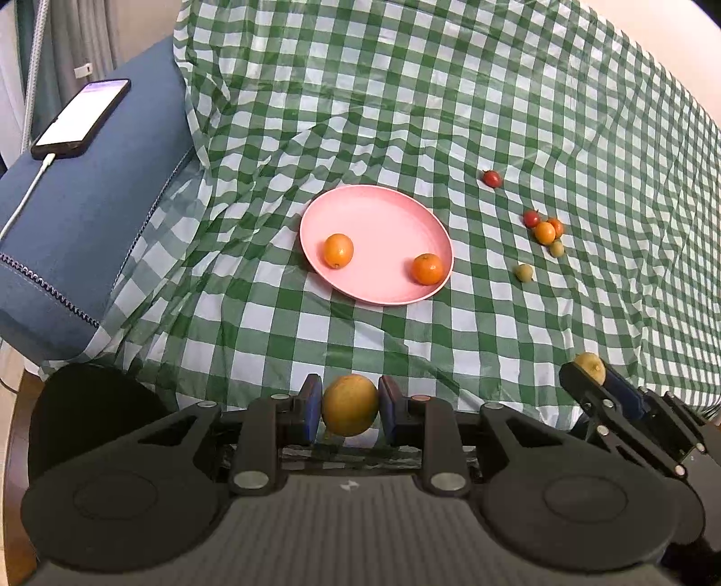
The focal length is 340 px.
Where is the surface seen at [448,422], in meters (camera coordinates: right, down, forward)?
(0.027, 0.034, 0.085)

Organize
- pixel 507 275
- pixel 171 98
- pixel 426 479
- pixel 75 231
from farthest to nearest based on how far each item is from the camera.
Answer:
pixel 507 275 → pixel 171 98 → pixel 75 231 → pixel 426 479

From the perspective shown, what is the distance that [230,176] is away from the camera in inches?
17.42

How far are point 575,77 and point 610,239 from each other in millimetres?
383

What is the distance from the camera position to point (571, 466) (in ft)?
0.180

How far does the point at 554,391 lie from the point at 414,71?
616 mm

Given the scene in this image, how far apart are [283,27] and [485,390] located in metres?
0.686

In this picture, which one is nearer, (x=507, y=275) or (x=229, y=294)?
(x=229, y=294)

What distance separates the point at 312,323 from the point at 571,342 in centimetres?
36.3

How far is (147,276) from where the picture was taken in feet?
1.002

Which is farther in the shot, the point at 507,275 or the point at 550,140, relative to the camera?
the point at 550,140

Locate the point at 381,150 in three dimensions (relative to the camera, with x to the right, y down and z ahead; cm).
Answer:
(5.1, -25.9, 53.8)

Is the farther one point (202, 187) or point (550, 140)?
point (550, 140)

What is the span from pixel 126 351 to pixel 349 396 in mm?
278

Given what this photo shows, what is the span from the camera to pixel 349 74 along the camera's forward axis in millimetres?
540

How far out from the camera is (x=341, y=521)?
0.048m

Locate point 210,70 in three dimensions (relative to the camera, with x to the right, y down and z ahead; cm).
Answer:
(-23.2, -37.7, 41.7)

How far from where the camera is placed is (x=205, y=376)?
307 millimetres

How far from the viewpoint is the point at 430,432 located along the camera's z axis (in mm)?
80

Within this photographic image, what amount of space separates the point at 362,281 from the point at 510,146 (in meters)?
0.454

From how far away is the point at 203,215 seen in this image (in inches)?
15.23

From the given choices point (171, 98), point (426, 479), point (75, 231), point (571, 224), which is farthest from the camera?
point (571, 224)

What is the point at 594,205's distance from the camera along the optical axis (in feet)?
1.863
